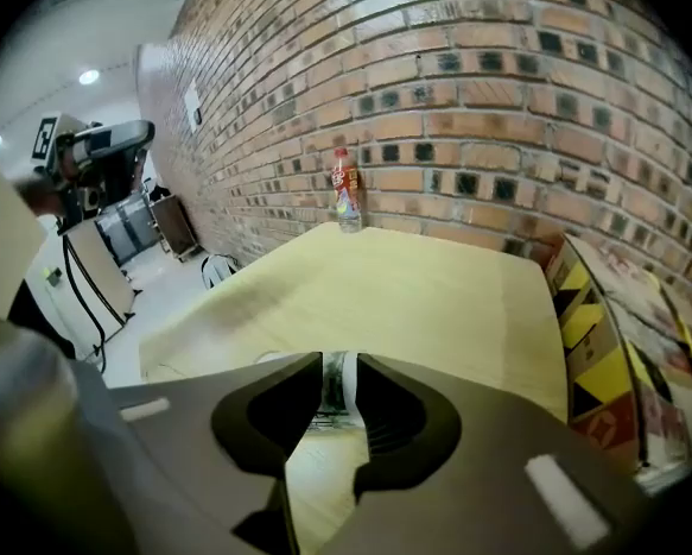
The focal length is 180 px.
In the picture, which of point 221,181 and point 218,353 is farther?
point 221,181

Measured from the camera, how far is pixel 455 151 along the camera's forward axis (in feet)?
0.90

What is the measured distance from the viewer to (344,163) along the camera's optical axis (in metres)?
0.38

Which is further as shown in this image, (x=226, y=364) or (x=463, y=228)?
(x=463, y=228)

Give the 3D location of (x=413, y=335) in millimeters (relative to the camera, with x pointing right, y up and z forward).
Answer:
(84, -72, 210)

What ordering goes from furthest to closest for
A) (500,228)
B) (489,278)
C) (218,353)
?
(500,228) → (489,278) → (218,353)

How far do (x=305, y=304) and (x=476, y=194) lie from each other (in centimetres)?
39.0

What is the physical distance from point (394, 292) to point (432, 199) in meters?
0.24

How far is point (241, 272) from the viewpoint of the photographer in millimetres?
386

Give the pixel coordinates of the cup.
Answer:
(334, 392)

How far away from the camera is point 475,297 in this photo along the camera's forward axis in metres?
0.24

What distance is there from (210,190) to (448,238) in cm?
158.5

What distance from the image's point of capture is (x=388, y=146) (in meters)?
0.34

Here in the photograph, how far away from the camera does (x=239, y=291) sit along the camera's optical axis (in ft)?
1.07

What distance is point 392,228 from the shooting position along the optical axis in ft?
1.51

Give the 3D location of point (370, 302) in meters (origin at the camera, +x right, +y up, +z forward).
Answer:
(0.037, -0.037, 0.265)

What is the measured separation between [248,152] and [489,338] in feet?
3.12

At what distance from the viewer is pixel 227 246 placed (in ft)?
5.10
